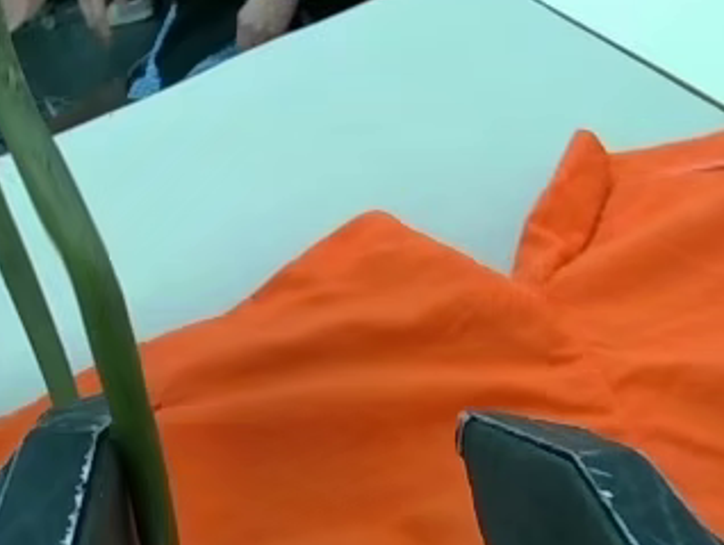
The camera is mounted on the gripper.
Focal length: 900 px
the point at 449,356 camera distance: 34 centimeters
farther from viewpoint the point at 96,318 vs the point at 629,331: The point at 629,331
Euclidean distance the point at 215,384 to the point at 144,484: 29 centimeters
